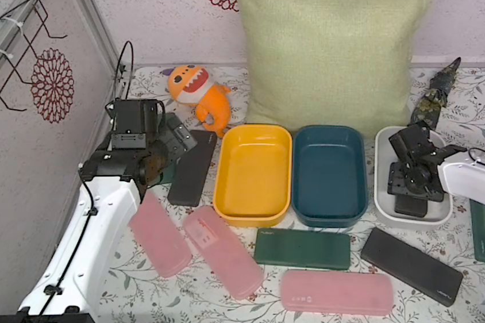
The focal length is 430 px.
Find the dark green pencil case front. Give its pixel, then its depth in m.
(322, 249), 0.892 m
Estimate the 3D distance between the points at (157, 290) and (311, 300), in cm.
30.5
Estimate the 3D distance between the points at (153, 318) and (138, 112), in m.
0.439
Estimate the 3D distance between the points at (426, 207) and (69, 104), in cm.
87.5
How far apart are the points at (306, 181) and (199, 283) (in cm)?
31.0
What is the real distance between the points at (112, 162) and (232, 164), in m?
0.477
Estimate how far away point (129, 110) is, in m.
0.622
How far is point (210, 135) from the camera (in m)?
1.059
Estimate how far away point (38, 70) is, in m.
0.921
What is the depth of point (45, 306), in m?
0.411
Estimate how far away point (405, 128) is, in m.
0.787
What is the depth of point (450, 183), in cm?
67.1
